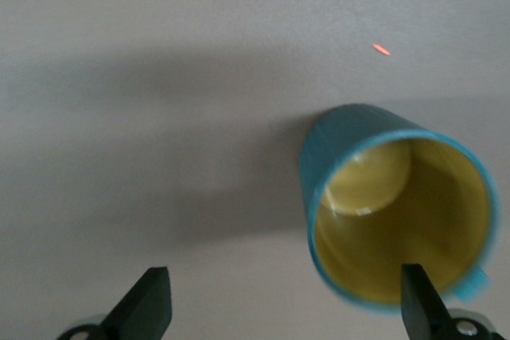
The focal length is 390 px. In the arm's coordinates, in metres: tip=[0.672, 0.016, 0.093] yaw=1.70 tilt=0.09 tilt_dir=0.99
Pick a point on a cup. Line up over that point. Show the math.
Cup: at (401, 209)
Where the gripper would land: (283, 196)
Offset right in the picture ≈ 0.074 m
Offset up in the picture ≈ -0.007 m
Picture right, in the arm's axes = (cos(yaw), sin(yaw)) = (cos(1.70), sin(1.70)) = (-0.129, 0.992)
Picture up, in the arm's axes = (-sin(yaw), cos(yaw)) = (-0.992, -0.129)
Move = offset right * picture right + offset up * picture up = 0.074 * (-0.129, 0.992) + (-0.007) * (-0.992, -0.129) = (-0.003, 0.074) m
New position = tip + move = (0.672, 0.016) + (-0.003, 0.074) = (0.669, 0.090) m
Length of the move = sqrt((-0.003)^2 + 0.074^2) = 0.074 m
Lined up to begin with (within 0.02 m)? 0.074 >= 0.02, so no
